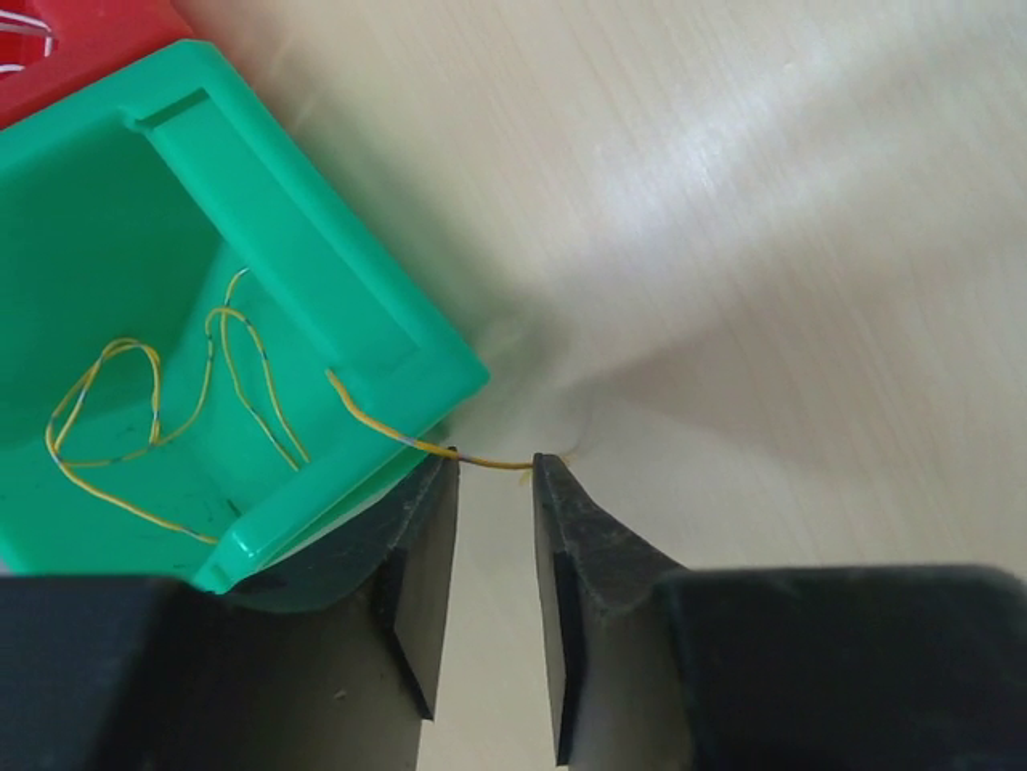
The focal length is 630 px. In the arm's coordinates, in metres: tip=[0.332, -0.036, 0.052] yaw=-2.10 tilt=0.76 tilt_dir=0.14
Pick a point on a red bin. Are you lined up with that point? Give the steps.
Red bin: at (58, 44)
Where the gripper would land if lowered vertically: (557, 420)
Offset right in the image: about -0.112 m
Offset up in the image: about 0.098 m
Image right, in the arm's axes = (cos(yaw), sin(yaw)) = (cos(-2.10), sin(-2.10)) = (-0.505, -0.863)
Image up, in the arm's axes = (-sin(yaw), cos(yaw)) = (0.863, -0.505)
Move = offset right * image right + offset up * image up = -0.112 * (-0.505, -0.863) + 0.098 * (0.863, -0.505) = (0.141, 0.047) m
New position = tip + move = (0.332, -0.036) + (0.141, 0.047) = (0.473, 0.011) m
Length of the move = sqrt(0.141^2 + 0.047^2) = 0.149 m
Lined up (within 0.02 m)? 0.149 >= 0.02, so no
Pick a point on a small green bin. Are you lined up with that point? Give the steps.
Small green bin: at (158, 183)
Where the gripper would land if lowered vertically: (557, 420)
Offset right in the image: about -0.105 m
Offset up in the image: about 0.065 m
Image right, in the arm's axes = (cos(yaw), sin(yaw)) = (cos(-2.10), sin(-2.10)) = (-0.505, -0.863)
Image up, in the arm's axes = (-sin(yaw), cos(yaw)) = (0.863, -0.505)
Move = offset right * image right + offset up * image up = -0.105 * (-0.505, -0.863) + 0.065 * (0.863, -0.505) = (0.109, 0.058) m
New position = tip + move = (0.332, -0.036) + (0.109, 0.058) = (0.441, 0.022) m
Length of the move = sqrt(0.109^2 + 0.058^2) = 0.123 m
Lined up (within 0.02 m)? 0.123 >= 0.02, so no
